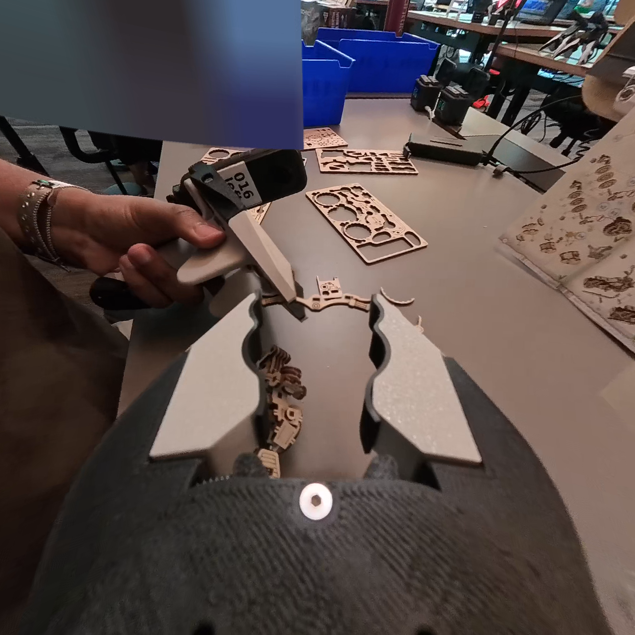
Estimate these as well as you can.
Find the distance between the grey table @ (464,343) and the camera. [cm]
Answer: Roughly 24.0 cm from the viewpoint.
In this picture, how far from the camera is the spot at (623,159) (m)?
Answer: The spot at (623,159) sits about 0.249 m away.
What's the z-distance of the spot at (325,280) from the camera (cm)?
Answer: Looks like 28.0 cm.
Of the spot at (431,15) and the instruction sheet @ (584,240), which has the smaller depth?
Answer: The instruction sheet @ (584,240), I think.
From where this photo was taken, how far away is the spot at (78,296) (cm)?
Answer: 116.4 cm or so.
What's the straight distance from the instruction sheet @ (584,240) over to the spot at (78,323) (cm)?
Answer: It's about 46.8 cm.
